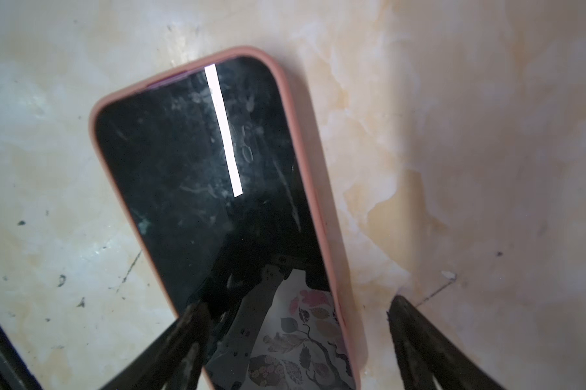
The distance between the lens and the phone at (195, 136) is 3.0 inches.
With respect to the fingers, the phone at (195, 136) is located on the left.
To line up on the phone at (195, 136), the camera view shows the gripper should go up.
